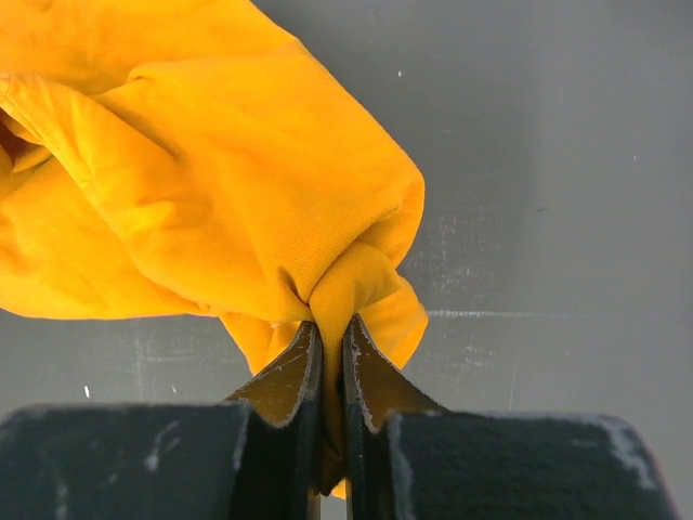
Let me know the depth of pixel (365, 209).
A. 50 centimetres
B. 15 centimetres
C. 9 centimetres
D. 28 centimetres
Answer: B. 15 centimetres
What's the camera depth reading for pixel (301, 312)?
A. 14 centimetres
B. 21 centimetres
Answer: A. 14 centimetres
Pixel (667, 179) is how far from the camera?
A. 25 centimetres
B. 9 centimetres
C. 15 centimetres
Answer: A. 25 centimetres
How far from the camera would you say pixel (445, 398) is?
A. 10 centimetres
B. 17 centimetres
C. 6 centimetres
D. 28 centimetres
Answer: D. 28 centimetres
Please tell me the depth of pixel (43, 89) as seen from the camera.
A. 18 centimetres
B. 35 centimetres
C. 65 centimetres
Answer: A. 18 centimetres
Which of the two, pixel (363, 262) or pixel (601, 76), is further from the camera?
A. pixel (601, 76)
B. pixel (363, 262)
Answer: A. pixel (601, 76)
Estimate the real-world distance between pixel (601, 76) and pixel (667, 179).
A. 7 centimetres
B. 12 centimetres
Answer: A. 7 centimetres
